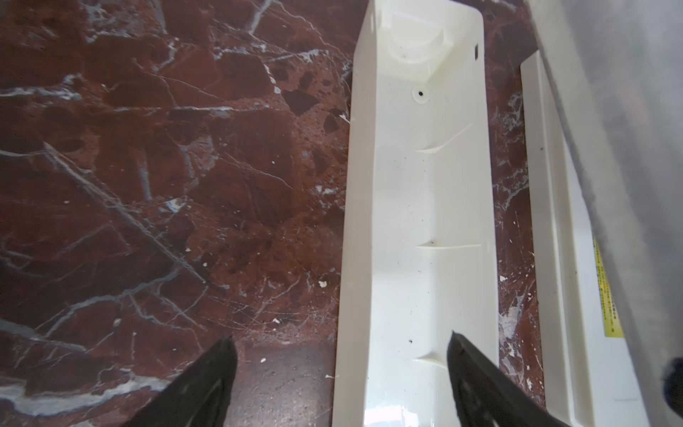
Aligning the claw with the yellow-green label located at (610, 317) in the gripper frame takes 23 centimeters right and 8 centimeters down.
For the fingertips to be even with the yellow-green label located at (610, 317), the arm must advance 8 centimeters.
